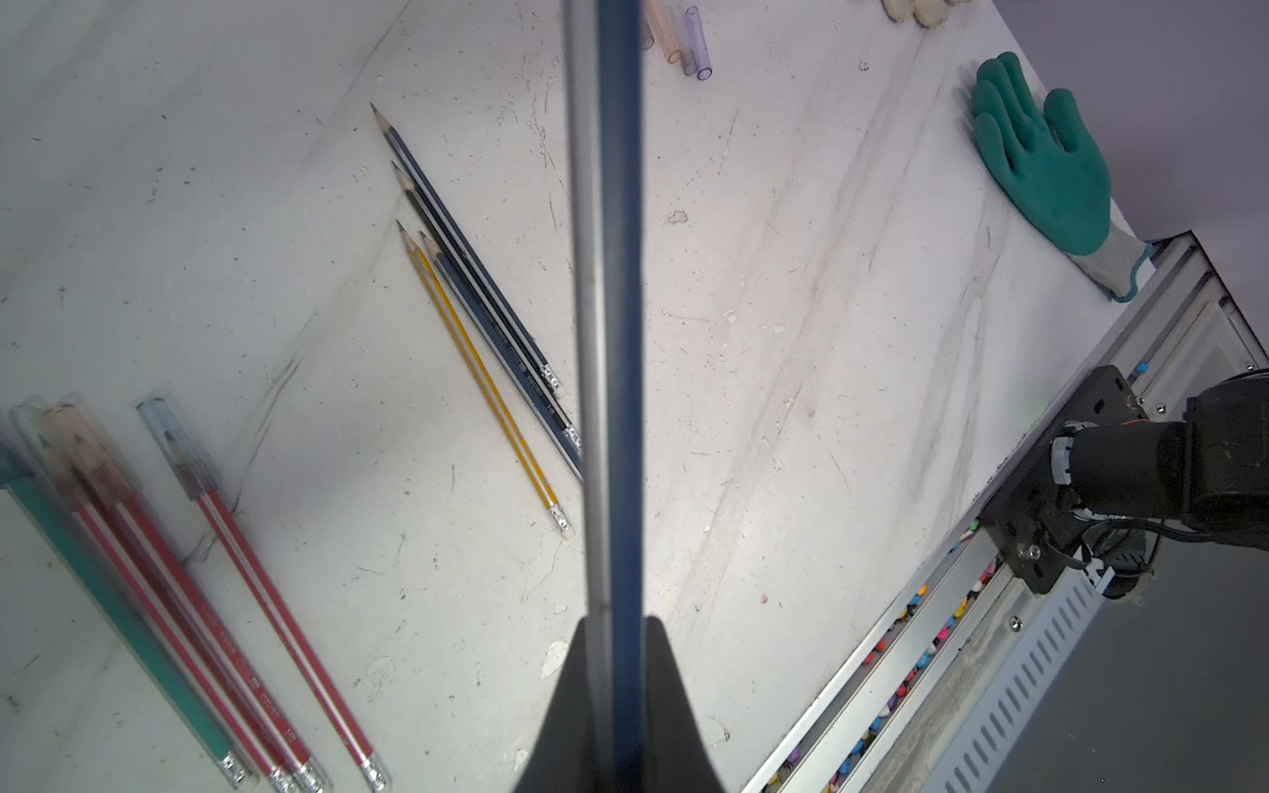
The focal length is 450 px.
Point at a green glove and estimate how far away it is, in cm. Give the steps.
Position in the image: (1041, 155)
Edges: (991, 59), (1119, 301)
Size in the image = sqrt((1119 - 991)^2 + (301 - 59)^2) = 274 px
Actual size ≈ 23.6 cm
Depth = focal length * actual size / size in the image = 450 * 23.6 / 274 = 38.8 cm
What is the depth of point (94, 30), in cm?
22.3
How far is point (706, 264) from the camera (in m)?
0.299
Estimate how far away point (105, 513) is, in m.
0.196
